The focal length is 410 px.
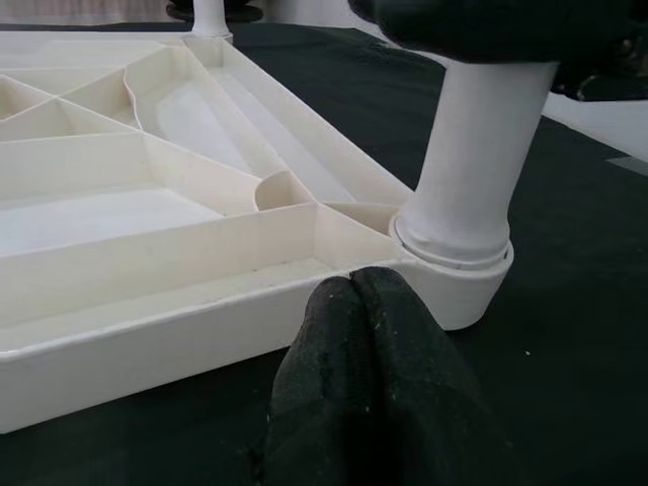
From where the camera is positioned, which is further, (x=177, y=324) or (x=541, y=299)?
(x=541, y=299)

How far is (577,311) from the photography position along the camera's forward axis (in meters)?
0.21

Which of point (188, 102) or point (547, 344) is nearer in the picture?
point (547, 344)

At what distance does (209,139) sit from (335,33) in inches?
23.84

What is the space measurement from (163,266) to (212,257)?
0.02 meters

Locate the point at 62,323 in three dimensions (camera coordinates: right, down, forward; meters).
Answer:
(-0.116, 0.035, 0.181)

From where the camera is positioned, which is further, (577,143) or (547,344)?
(577,143)

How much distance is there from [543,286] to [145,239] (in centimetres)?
20.9

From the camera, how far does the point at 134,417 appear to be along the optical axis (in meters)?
0.15

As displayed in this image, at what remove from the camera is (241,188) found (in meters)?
0.24

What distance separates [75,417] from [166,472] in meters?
0.04

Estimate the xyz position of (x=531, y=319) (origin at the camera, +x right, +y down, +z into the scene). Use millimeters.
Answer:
(105, 38, 207)

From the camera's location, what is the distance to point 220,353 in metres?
0.16

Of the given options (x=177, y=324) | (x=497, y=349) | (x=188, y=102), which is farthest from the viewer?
(x=188, y=102)

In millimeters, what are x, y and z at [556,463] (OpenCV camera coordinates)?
(85, 79, 148)

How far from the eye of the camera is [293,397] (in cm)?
6.4

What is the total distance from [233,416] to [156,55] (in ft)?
1.35

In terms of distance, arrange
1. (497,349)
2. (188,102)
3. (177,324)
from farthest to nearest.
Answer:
(188,102) > (497,349) > (177,324)

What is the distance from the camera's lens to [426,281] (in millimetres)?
182

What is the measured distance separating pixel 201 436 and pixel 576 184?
1.143 feet

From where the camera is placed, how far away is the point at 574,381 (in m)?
0.18

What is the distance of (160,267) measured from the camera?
0.19 m

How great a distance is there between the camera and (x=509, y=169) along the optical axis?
0.16 meters
